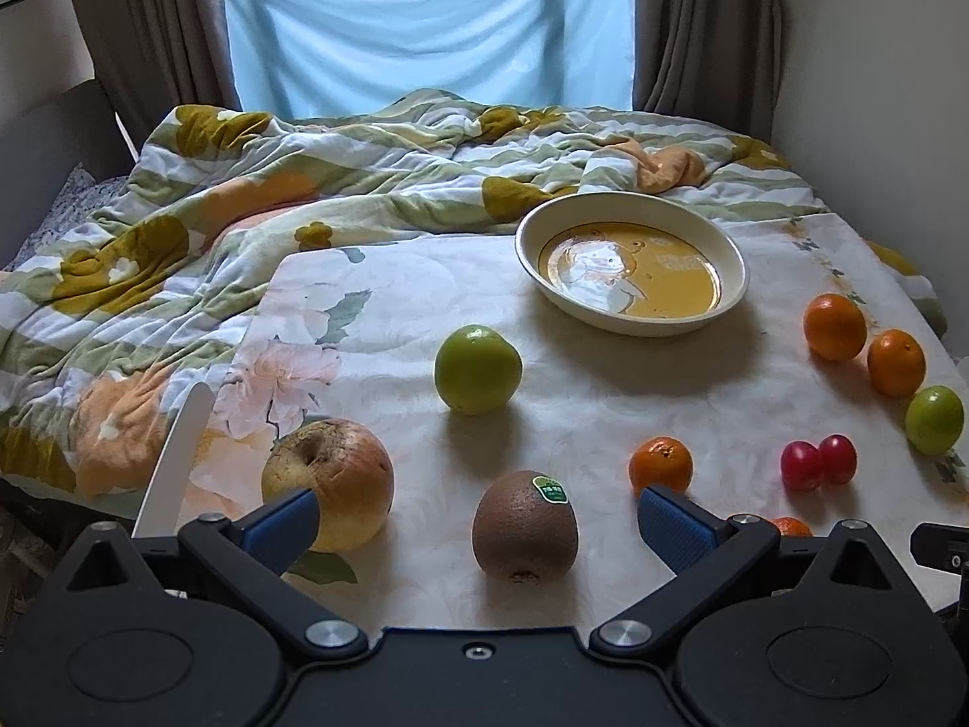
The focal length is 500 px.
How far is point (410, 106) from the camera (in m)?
1.186
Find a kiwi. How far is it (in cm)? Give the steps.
Pixel: (524, 533)
Edge pixels: (472, 527), (576, 527)
Apparent span = 576 - 472 = 104 px
Physical span ≈ 5.0 cm
Distance = focal length × physical span / apparent span = 500 × 5.0 / 104 = 24.0 cm
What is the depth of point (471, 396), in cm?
29.5
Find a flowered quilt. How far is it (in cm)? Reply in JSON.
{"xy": [72, 372], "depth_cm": 62.2}
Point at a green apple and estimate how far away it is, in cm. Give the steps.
Pixel: (476, 366)
Edge pixels: (445, 340), (506, 402)
Apparent span = √((506 - 445)² + (402 - 340)²) = 87 px
Physical span ≈ 5.3 cm
Distance = focal length × physical span / apparent span = 500 × 5.3 / 87 = 30.5 cm
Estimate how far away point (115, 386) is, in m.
0.614
